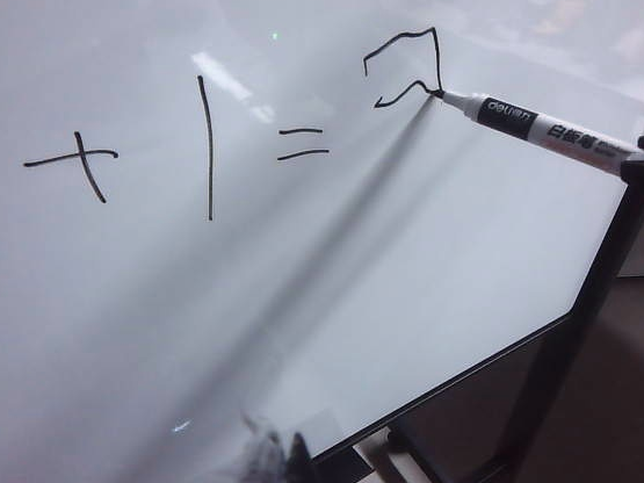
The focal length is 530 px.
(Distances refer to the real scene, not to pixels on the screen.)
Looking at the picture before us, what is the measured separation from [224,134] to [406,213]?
0.145m

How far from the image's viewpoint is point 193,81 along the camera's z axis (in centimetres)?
21.4

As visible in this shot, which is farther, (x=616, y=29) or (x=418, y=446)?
(x=418, y=446)

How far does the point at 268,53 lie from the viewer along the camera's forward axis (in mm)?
225

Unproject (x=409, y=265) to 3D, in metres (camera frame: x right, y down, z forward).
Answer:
(0.062, 0.017, 0.373)

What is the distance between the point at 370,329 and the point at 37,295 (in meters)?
0.231

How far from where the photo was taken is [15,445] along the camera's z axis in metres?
0.267

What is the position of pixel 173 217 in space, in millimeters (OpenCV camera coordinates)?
(-68, -11, 244)

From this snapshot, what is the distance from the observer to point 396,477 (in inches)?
44.30

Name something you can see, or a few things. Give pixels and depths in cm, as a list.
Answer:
- pen [537,131]: 25.7 cm

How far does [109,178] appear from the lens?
217 mm

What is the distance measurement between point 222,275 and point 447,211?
6.54 inches

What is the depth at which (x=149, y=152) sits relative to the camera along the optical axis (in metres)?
0.221

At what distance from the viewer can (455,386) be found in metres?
0.542

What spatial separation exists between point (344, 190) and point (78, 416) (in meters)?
0.185

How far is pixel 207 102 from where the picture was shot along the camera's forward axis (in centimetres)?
22.2

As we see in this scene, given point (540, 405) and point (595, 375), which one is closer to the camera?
point (540, 405)

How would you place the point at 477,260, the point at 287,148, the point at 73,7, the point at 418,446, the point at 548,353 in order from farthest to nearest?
the point at 418,446 > the point at 548,353 > the point at 477,260 > the point at 287,148 > the point at 73,7
